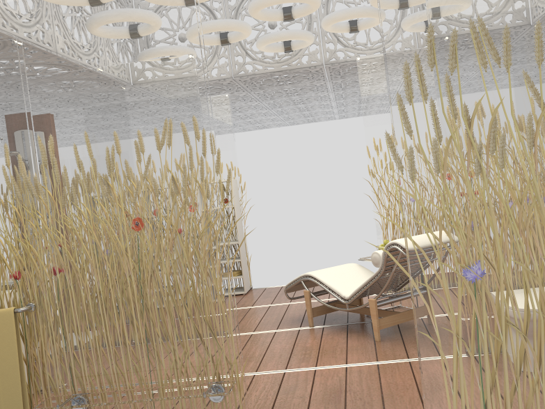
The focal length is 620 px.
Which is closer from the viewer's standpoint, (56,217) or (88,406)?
(88,406)

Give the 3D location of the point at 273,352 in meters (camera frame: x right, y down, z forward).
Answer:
(0.01, 1.19, 4.97)

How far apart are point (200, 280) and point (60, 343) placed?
0.82 meters

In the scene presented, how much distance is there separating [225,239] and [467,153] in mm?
1685

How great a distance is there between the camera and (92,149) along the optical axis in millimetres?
3184

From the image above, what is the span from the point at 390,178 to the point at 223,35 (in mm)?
2474

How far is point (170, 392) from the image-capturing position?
9.86ft

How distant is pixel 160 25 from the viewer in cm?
311

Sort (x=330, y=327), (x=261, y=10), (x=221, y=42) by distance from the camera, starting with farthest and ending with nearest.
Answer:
(x=221, y=42)
(x=261, y=10)
(x=330, y=327)

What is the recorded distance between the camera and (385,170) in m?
6.69

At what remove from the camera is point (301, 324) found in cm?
591

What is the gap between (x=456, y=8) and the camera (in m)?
1.73

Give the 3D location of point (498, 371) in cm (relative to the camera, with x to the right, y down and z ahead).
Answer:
(65, 48, 175)

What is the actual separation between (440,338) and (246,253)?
21.2 ft

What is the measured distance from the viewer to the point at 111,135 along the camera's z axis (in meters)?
3.17

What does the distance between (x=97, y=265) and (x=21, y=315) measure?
19.4 inches

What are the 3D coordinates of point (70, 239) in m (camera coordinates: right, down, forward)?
(-1.04, 0.18, 3.22)

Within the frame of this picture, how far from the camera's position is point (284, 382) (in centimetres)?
417

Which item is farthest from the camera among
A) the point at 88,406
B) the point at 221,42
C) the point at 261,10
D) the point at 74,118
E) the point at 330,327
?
the point at 221,42

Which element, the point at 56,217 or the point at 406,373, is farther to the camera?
the point at 406,373

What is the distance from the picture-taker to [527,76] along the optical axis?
171cm

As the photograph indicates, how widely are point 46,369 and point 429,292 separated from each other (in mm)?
2298

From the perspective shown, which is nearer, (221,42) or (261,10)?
(261,10)
